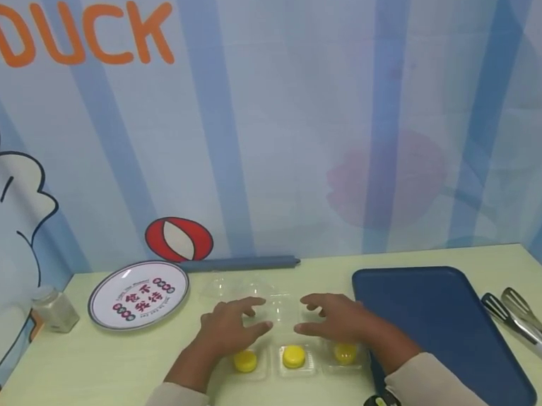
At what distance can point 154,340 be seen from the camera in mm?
656

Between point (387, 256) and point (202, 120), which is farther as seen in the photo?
point (387, 256)

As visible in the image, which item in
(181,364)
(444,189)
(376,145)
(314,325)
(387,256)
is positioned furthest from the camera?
(387,256)

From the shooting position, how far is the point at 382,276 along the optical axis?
73.0 cm

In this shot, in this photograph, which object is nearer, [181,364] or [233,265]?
[181,364]

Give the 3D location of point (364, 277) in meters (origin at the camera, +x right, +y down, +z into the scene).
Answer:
(0.189, 0.166, 0.732)

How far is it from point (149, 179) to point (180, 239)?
16.1cm

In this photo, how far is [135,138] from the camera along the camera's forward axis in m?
0.63

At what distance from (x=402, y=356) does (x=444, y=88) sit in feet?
1.55

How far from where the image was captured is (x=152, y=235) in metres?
0.76

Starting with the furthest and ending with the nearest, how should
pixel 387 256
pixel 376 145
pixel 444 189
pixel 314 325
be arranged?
pixel 387 256, pixel 444 189, pixel 376 145, pixel 314 325

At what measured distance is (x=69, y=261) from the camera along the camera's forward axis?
782 mm

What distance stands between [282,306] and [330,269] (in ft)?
0.49

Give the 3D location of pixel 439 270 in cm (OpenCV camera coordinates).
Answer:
(34.9, 15.6, 75.2)

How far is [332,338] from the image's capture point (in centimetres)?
54.0

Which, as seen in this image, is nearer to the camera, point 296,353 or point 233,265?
point 296,353

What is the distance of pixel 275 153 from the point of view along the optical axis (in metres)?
0.66

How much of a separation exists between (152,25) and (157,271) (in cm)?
51.5

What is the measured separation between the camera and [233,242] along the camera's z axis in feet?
2.54

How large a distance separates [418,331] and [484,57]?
507mm

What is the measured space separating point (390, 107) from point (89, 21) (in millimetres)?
481

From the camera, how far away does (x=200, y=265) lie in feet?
2.58

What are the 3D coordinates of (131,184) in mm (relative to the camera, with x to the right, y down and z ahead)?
(-262, -38, 689)
